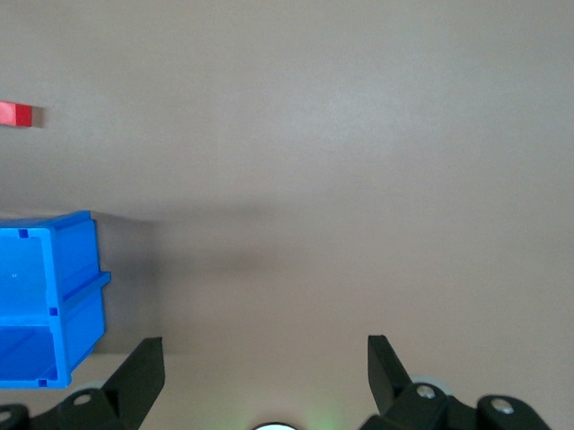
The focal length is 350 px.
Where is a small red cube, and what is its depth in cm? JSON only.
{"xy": [14, 114], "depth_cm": 56.0}
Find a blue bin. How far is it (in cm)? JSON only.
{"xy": [52, 281], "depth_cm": 48.3}
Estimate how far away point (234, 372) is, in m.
0.679
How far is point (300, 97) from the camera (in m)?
0.586
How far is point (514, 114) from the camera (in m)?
0.588
